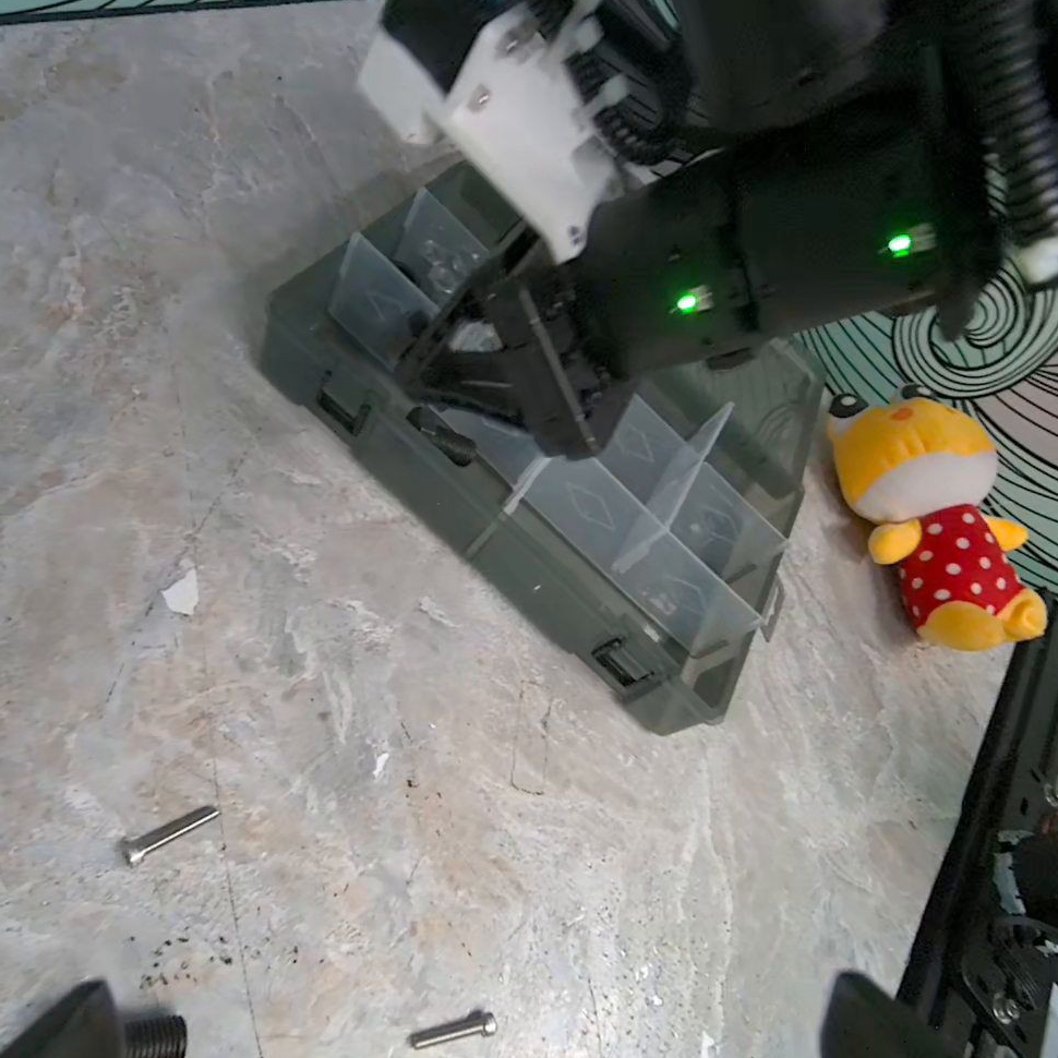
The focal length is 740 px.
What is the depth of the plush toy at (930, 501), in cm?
49.9
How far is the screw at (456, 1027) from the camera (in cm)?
29.9
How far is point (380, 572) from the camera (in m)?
0.375
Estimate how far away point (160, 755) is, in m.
0.295
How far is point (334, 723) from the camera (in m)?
0.332
